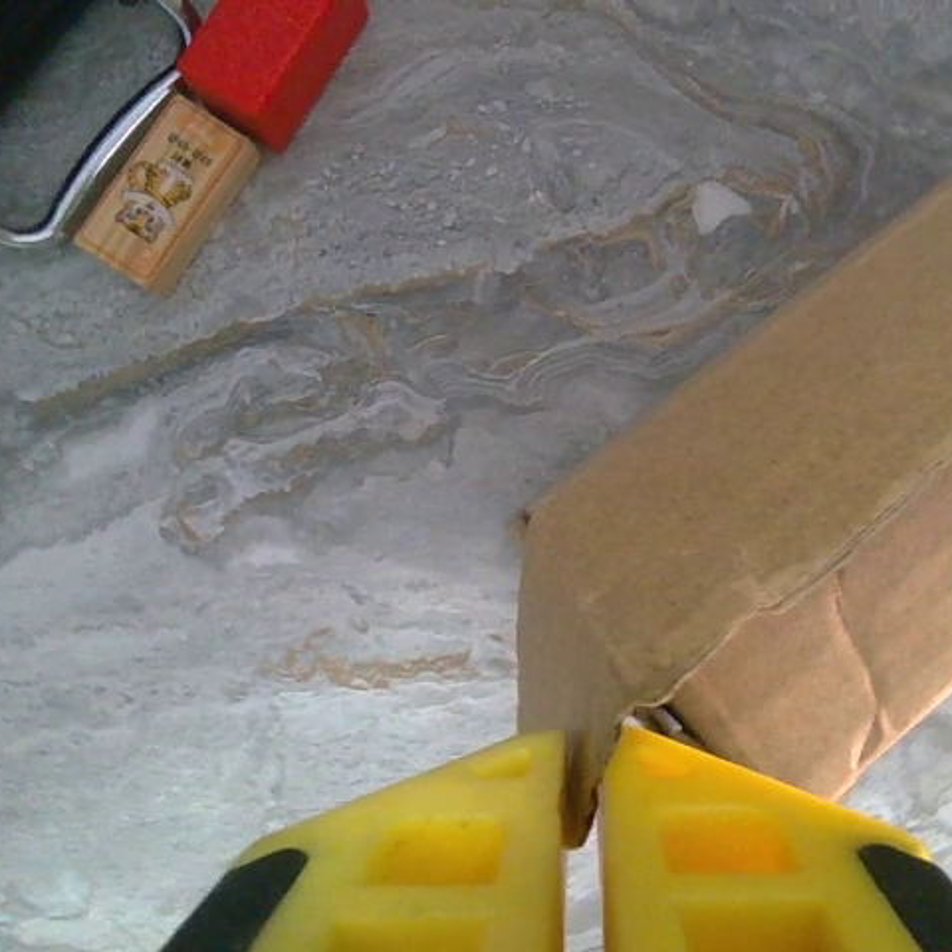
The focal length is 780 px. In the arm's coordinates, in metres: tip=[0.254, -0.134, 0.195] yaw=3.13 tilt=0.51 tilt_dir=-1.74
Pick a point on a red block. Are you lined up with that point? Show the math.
Red block: at (276, 56)
Spot straight below the gripper: (533, 605)
Gap right in the image ≈ -0.081 m
Gap up in the image ≈ 0.175 m
Image right, in the arm's axes = (cos(yaw), sin(yaw)) = (cos(3.13), sin(3.13)) = (-1.000, 0.012)
Image up, in the arm's axes = (-sin(yaw), cos(yaw)) = (-0.012, -1.000)
Move = gap right × image right + gap up × image up = -0.081 × (-1.000, 0.012) + 0.175 × (-0.012, -1.000) = (0.079, -0.176) m
New position = tip + move = (0.254, -0.134) + (0.079, -0.176) = (0.333, -0.310) m
Distance to move = √(0.079² + (-0.176)²) = 0.193 m
Lined up (within 0.02 m)? 0.193 ≥ 0.02, so no
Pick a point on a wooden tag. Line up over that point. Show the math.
Wooden tag: at (165, 187)
Spot straight below the gripper: (533, 605)
Gap right in the image ≈ -0.121 m
Gap up in the image ≈ 0.139 m
Image right, in the arm's axes = (cos(yaw), sin(yaw)) = (cos(3.13), sin(3.13)) = (-1.000, 0.012)
Image up, in the arm's axes = (-sin(yaw), cos(yaw)) = (-0.012, -1.000)
Move = gap right × image right + gap up × image up = -0.121 × (-1.000, 0.012) + 0.139 × (-0.012, -1.000) = (0.119, -0.140) m
New position = tip + move = (0.254, -0.134) + (0.119, -0.140) = (0.373, -0.274) m
Distance to move = √(0.119² + (-0.140)²) = 0.184 m
Already lined up (within 0.02 m)? 0.184 ≥ 0.02, so no
